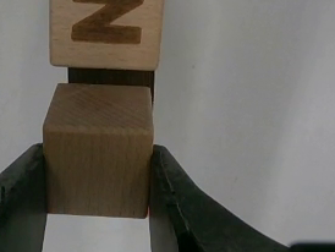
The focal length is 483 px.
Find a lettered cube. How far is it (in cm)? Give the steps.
Location: (107, 6)
Opposite edges: (51, 4), (162, 9)
Size in the image = √((162 - 51)² + (9 - 4)²) = 111 px
Physical size ≈ 2.9 cm
Distance = focal length × physical size / size in the image = 483 × 2.9 / 111 = 12.6 cm
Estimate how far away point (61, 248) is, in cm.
35.6
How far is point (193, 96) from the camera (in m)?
0.310
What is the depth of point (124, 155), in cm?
13.0
